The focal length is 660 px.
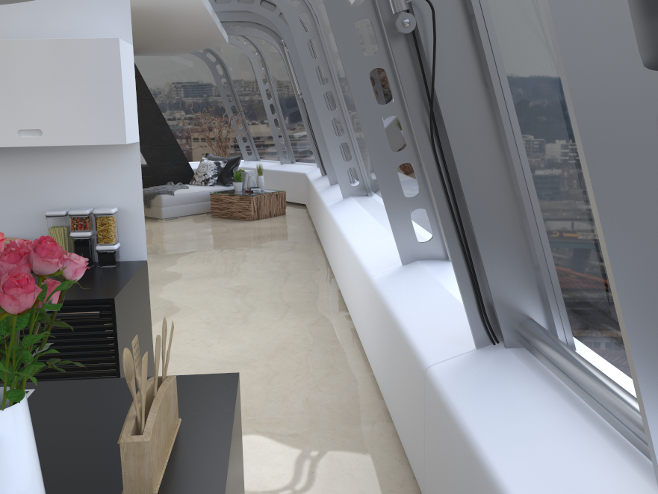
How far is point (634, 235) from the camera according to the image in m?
1.20

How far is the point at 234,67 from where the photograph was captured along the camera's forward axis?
44.5 feet

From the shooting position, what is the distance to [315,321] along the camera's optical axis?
212 inches

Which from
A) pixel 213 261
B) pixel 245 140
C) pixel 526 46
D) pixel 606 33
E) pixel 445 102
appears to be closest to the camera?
pixel 606 33

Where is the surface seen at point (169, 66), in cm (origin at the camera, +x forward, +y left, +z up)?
(1351, 328, 371)

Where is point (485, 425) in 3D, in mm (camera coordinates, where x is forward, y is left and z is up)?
(2132, -499, -568)

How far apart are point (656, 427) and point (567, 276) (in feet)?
3.56

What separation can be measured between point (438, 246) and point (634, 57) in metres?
3.05

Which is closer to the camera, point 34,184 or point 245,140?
point 34,184

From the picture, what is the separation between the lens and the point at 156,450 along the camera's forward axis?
4.74ft

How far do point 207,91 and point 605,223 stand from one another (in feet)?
43.9

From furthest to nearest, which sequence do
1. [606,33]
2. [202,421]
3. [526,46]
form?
[526,46]
[202,421]
[606,33]

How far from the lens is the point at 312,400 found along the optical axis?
12.8ft

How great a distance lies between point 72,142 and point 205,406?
1962 millimetres

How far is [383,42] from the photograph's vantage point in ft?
12.8

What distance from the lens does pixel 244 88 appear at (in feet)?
44.5

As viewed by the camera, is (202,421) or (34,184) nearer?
(202,421)

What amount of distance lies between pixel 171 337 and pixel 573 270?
1.35 meters

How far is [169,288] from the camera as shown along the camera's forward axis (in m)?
6.53

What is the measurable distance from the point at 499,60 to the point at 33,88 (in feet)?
7.30

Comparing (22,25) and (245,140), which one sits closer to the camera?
(22,25)

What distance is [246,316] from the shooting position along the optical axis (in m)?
5.56

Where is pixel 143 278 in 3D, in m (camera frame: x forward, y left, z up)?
(3.60, 1.02, -0.17)
